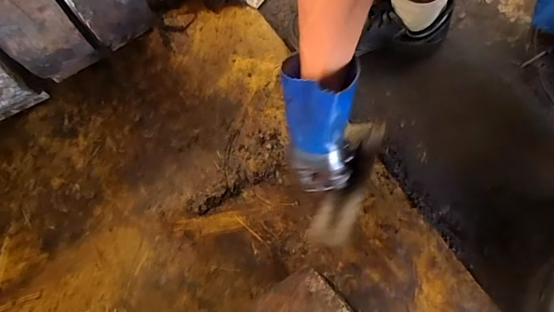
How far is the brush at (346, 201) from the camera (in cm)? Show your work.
Edges: (372, 122), (323, 245)
Actual span across the line of sight ≈ 19.7 cm
Span in the image = √((372 - 323)² + (245 - 122)²) = 132 px
Focal length ≈ 370 px
Distance = focal length × actual span / span in the image = 370 × 19.7 / 132 = 55.2 cm
